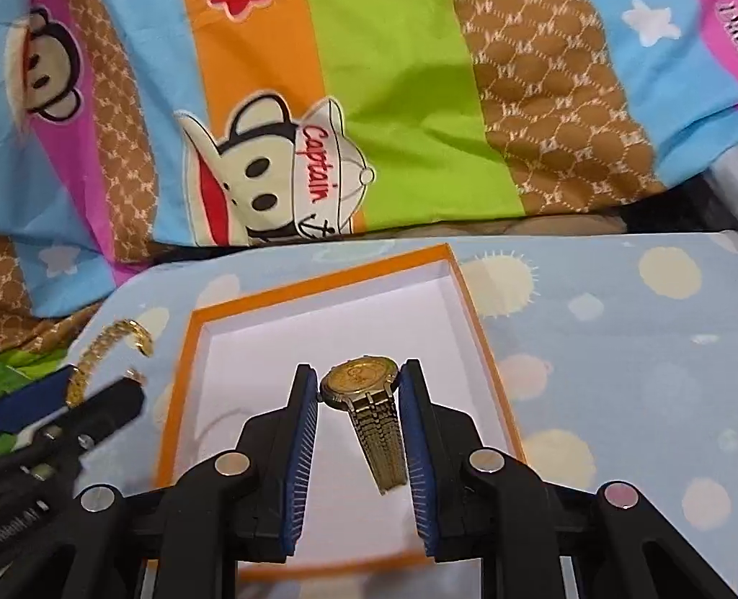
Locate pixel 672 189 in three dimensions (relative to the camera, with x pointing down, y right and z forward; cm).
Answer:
(-9.7, 28.6, 33.9)

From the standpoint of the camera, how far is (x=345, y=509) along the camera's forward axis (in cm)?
23.2

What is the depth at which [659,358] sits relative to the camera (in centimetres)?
23.4

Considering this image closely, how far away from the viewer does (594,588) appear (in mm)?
55

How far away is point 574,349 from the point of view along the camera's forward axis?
0.857ft

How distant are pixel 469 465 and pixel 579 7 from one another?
0.45 metres

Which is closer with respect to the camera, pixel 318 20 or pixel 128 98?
pixel 318 20

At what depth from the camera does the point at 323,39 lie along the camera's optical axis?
39.8 cm

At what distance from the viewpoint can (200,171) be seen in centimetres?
46.4

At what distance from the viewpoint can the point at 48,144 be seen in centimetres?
50.0

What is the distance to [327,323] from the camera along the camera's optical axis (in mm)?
334

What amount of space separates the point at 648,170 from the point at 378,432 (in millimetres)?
338

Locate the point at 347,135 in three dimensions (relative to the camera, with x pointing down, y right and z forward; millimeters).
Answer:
(-164, -22, 428)

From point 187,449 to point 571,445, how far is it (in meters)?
0.25

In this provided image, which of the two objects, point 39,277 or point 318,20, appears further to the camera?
point 39,277

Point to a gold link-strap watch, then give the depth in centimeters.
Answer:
[367,397], 11.9 centimeters

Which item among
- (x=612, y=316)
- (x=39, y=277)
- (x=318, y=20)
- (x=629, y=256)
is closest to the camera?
(x=612, y=316)

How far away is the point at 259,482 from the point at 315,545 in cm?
17.8
